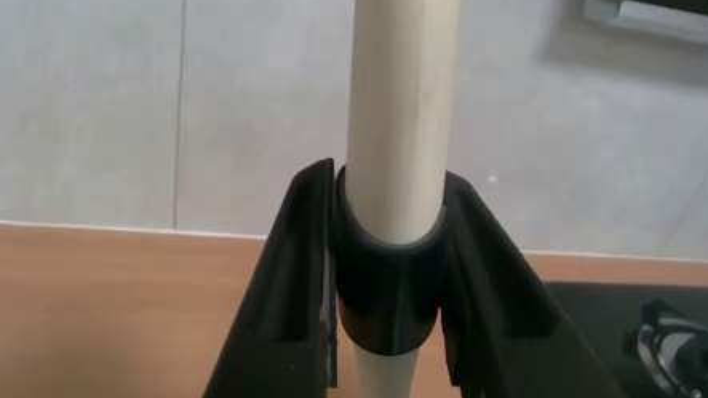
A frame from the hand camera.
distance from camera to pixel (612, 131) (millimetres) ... 729
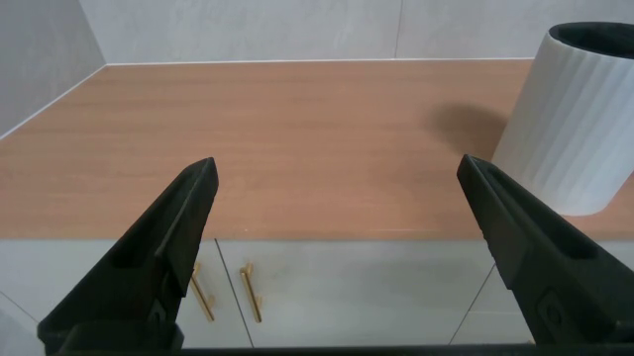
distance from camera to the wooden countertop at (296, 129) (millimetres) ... 598
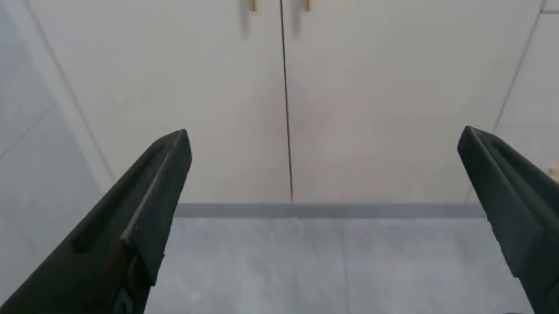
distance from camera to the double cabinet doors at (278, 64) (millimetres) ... 641
